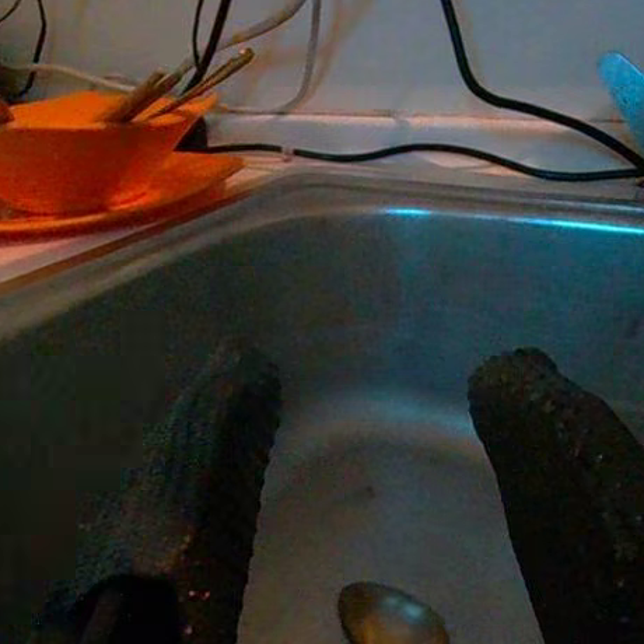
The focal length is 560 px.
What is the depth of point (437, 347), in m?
0.38
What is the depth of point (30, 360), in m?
0.24
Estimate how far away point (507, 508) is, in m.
0.09
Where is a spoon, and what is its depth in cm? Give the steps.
Position in the image: (392, 627)
Edge pixels: (340, 625), (444, 625)
Size in pixels = 444 − 340 = 104 px
True size ≈ 5.3 cm
Depth = focal length × true size / size in pixels = 560 × 5.3 / 104 = 28.5 cm
